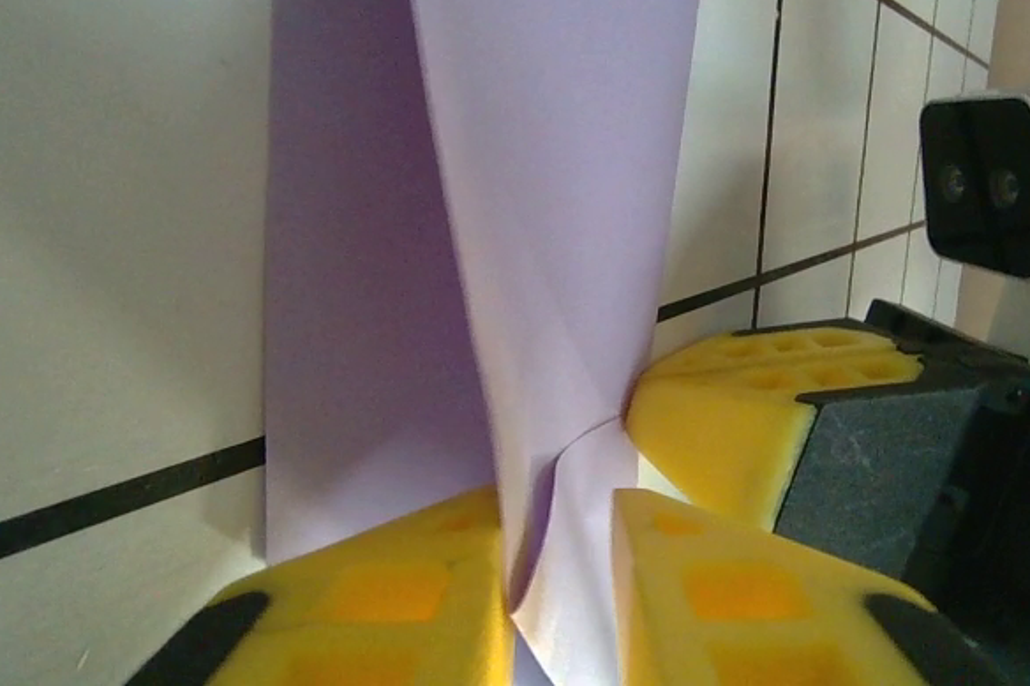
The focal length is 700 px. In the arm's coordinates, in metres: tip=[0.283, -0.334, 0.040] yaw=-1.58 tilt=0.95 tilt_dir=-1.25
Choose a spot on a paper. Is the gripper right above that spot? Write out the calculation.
Paper: pixel (549, 11)
Going straight down, the gripper lands at: (415, 460)
Offset right in the image ~ 0.031 m
Offset up in the image ~ 0.072 m
Image right, in the arm's axes = (cos(yaw), sin(yaw)) = (cos(-1.58), sin(-1.58)) = (-0.009, -1.000)
Image up, in the arm's axes = (-sin(yaw), cos(yaw)) = (1.000, -0.009)
Move = offset right * image right + offset up * image up = 0.031 * (-0.009, -1.000) + 0.072 * (1.000, -0.009) = (0.072, -0.032) m
New position = tip + move = (0.283, -0.334) + (0.072, -0.032) = (0.355, -0.366) m
Length of the move = sqrt(0.072**2 + (-0.032)**2) = 0.079 m
Lined up (within 0.02 m)? 0.079 >= 0.02, so no
